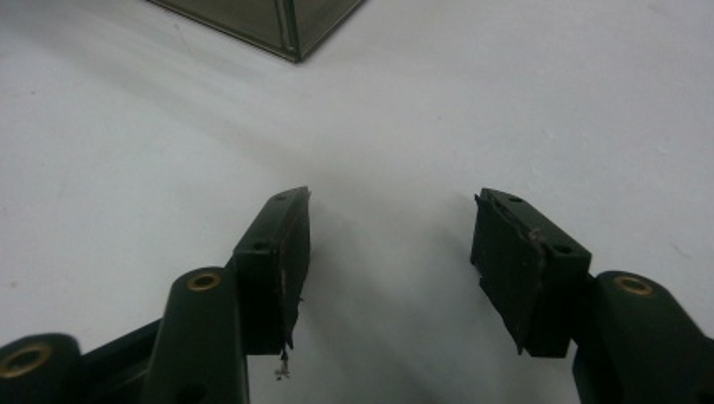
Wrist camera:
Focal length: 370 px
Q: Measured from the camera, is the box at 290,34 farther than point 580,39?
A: no
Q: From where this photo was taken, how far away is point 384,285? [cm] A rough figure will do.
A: 10
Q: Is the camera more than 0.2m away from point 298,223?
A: no
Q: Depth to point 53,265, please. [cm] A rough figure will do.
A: 11
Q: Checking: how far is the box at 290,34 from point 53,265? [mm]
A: 107
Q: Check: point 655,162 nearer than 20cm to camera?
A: yes
